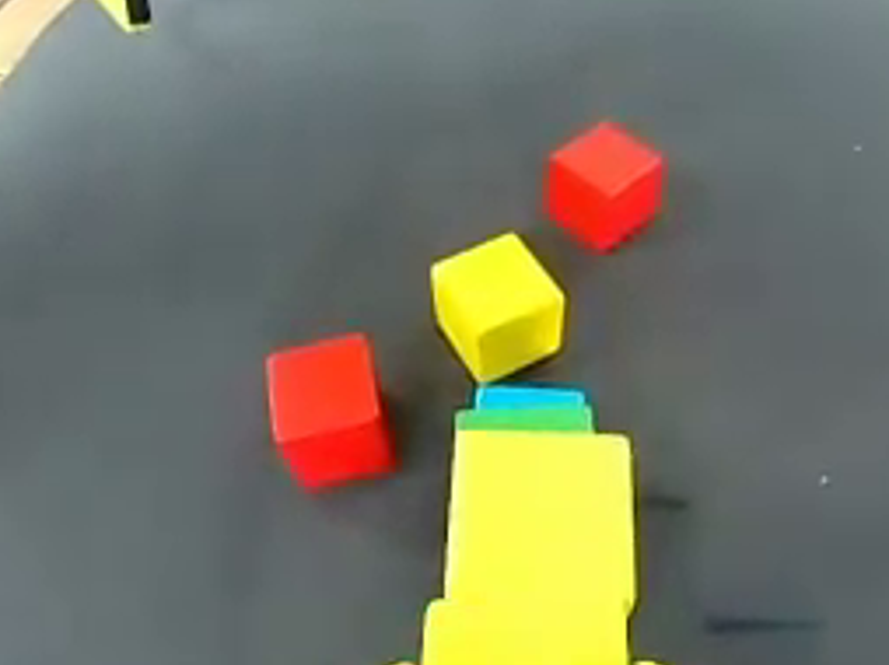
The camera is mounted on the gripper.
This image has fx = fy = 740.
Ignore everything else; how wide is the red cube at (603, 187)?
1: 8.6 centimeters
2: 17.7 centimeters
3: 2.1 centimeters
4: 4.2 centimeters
4

